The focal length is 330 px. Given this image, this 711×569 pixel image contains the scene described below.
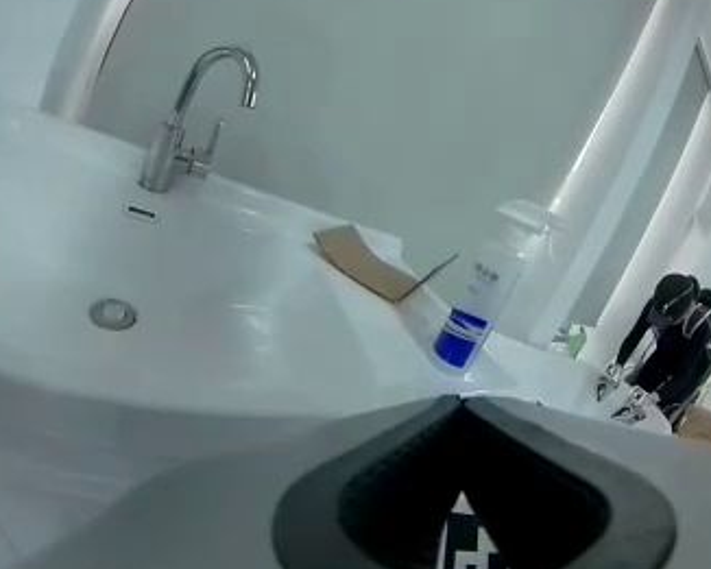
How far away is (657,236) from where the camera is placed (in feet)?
4.974

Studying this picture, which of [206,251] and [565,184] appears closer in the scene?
[206,251]

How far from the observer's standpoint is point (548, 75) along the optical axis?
86.8cm

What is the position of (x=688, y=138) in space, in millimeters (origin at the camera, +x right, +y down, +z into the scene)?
(2037, -906, 1227)

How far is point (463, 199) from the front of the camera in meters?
1.043

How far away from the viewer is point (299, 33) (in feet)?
2.146

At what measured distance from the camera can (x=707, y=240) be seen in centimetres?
164.1

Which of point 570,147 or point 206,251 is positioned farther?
point 570,147

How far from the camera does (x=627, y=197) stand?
3.424 ft

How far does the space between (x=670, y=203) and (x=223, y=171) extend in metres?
2.423

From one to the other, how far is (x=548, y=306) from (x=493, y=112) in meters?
0.827

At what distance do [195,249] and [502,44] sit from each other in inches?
39.14

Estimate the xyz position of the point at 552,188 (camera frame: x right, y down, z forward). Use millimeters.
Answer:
(804, -397, 1150)

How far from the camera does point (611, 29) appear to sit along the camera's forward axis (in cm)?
80.4

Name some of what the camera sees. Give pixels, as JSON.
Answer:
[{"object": "faucet", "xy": [160, 158]}]

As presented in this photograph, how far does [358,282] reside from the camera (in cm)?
59.2

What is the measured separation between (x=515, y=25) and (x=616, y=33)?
1.978ft

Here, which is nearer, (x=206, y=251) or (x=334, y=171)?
(x=206, y=251)
